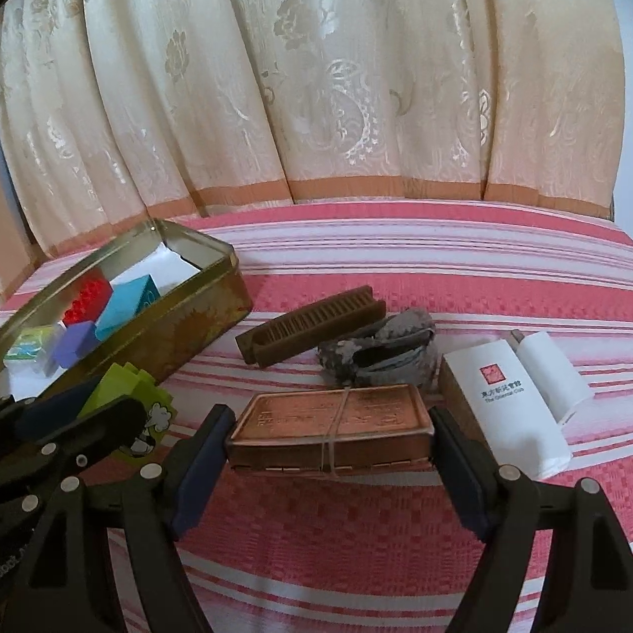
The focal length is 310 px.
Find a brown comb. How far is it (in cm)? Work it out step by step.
Position in the image: (310, 328)
Endpoints: (241, 354), (377, 299)
Apparent span = sqrt((377 - 241)**2 + (354 - 299)**2) = 147 px
True span ~ 9.6 cm
Distance = focal length * true span / apparent span = 310 * 9.6 / 147 = 20.2 cm
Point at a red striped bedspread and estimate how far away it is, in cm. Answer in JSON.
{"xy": [425, 533], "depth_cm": 10.7}
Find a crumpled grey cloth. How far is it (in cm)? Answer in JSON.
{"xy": [380, 353], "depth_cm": 14.4}
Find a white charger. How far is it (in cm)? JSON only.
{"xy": [550, 373], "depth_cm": 11.7}
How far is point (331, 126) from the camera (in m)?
0.328
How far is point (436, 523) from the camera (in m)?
0.109
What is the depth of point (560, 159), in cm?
29.2
